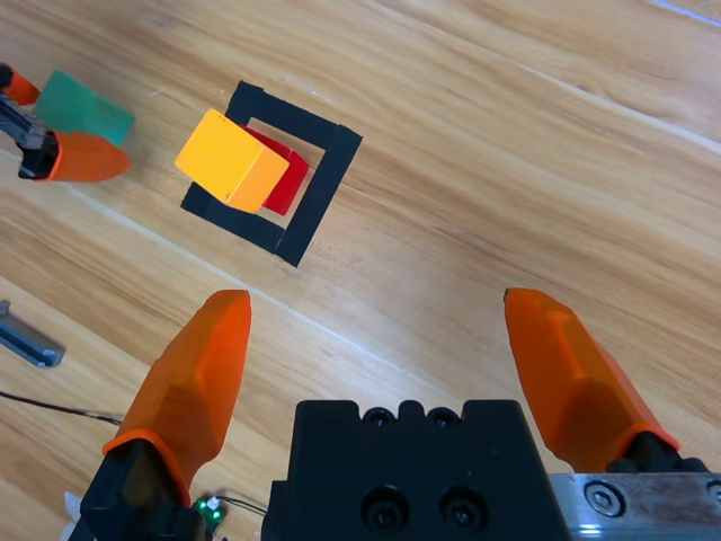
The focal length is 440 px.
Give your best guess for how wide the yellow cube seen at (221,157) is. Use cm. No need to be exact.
5 cm
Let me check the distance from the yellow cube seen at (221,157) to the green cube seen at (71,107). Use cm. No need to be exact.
15 cm
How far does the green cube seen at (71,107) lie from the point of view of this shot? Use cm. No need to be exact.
30 cm
